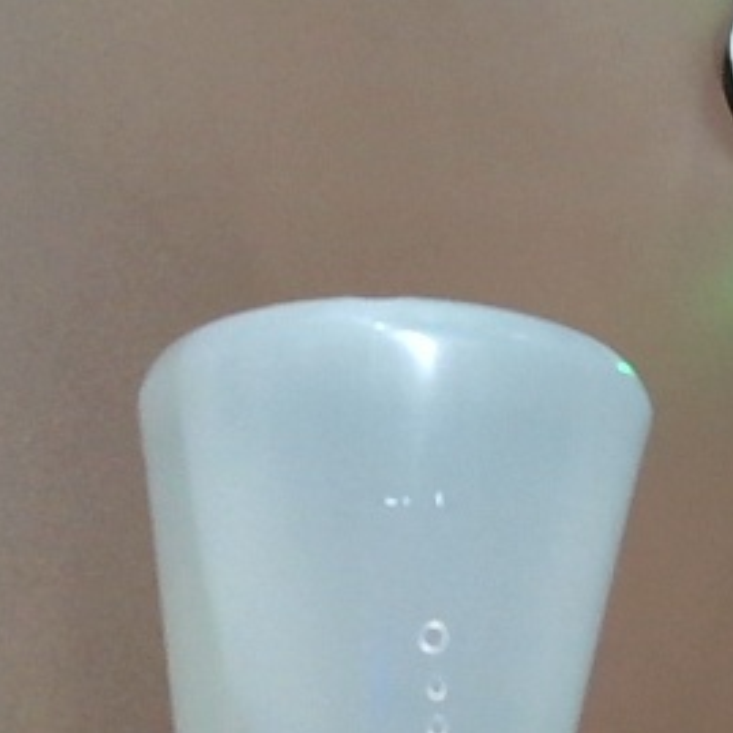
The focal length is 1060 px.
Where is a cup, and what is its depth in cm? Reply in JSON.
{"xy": [393, 480], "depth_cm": 13.5}
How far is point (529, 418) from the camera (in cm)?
14.4
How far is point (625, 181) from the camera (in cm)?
51.3
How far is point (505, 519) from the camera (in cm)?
14.0
